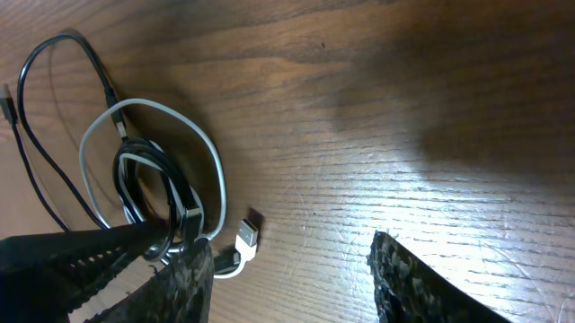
> Does the spot at 349,16 lie beyond 0.08 m of the camera?
Yes.
> Work out whether the spot at 85,119 or the spot at 549,24 is the more distant one. Answer in a sentence.
Of the spot at 85,119 and the spot at 549,24, the one sitting further away is the spot at 85,119.
> What's the depth of the spot at 508,109 in this frame? Answer in a sentence.
The camera's distance to the spot at 508,109 comes out to 0.096 m.
> What's the camera depth reading for the spot at 482,16? Answer in a sentence.
The spot at 482,16 is at a depth of 0.094 m.
> Give the depth of the spot at 77,162 relative to the camera. Answer in a sentence.
In this image, the depth of the spot at 77,162 is roughly 0.297 m.
> How far away from the viewer does the spot at 345,22 sit? Answer in a sentence.
Seen from the camera, the spot at 345,22 lies at a depth of 0.117 m.
